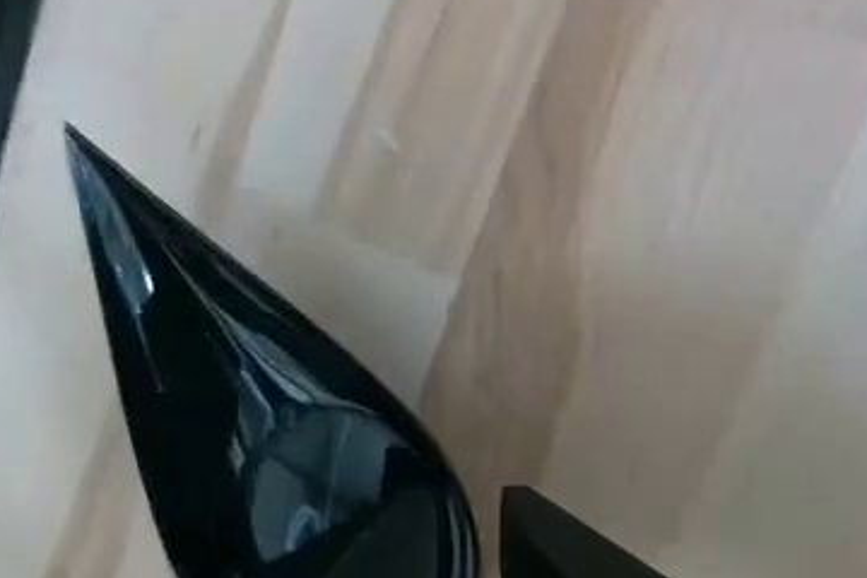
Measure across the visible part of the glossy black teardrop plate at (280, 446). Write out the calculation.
Real size ≈ 3.8 cm
Opposite edges: (152, 505), (324, 333)
Apparent size = √((324 − 152)² + (505 − 333)²) = 243 px
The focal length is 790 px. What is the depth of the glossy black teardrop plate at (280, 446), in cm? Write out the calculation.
Depth = focal length × real size ÷ apparent size = 790 × 3.8 ÷ 243 = 12.4 cm
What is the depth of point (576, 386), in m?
0.11
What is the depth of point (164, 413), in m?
0.12
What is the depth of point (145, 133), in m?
0.14
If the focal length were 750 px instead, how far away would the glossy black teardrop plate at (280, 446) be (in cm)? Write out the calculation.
Depth = focal length × real size ÷ apparent size = 750 × 3.8 ÷ 243 = 11.7 cm
